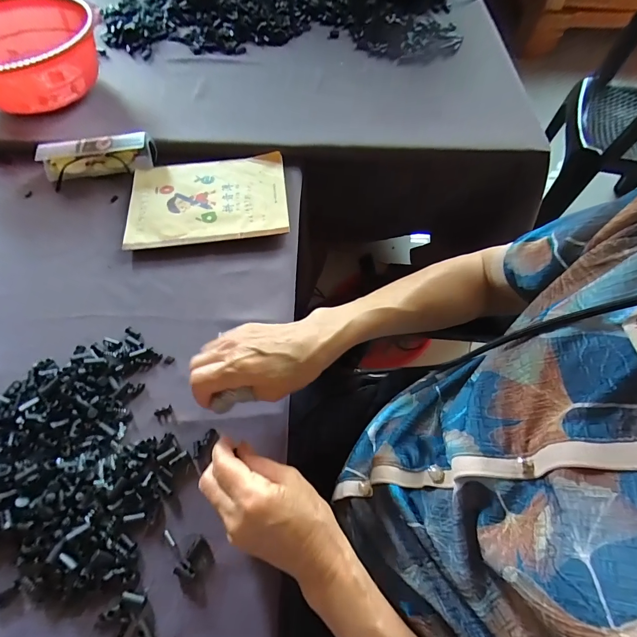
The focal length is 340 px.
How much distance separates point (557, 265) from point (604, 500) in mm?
178

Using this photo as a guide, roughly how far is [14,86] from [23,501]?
0.588 metres

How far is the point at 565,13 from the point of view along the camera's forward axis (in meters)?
1.569

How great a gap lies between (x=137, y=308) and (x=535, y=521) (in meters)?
0.414

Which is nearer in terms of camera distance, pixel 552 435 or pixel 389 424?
pixel 552 435

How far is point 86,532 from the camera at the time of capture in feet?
0.929

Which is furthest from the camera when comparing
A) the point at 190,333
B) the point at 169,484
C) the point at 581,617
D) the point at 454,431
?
the point at 190,333

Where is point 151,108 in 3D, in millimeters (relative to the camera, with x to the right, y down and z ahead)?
(-279, -351, 569)

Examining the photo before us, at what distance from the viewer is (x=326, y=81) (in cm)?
65.4

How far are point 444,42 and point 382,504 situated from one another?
2.647 feet

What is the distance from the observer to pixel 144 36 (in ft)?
2.132

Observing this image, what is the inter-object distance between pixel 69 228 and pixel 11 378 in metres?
0.216

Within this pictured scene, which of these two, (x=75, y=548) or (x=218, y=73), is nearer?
(x=75, y=548)

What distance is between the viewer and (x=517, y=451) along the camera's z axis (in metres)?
0.234

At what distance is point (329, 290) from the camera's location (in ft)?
2.684

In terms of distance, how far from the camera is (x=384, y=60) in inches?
25.19

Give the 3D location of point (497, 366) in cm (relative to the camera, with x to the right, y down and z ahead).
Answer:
(13.6, 3.7, 25.9)

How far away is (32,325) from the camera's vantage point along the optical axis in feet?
1.278

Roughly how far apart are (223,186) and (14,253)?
28.3 cm

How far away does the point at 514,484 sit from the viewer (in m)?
0.229

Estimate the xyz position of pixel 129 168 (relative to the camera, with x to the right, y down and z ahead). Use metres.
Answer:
(-0.275, -0.219, 0.498)

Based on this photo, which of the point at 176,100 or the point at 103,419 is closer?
the point at 103,419

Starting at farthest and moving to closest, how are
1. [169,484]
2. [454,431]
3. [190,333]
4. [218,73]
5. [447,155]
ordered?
[218,73] > [447,155] > [190,333] > [169,484] > [454,431]
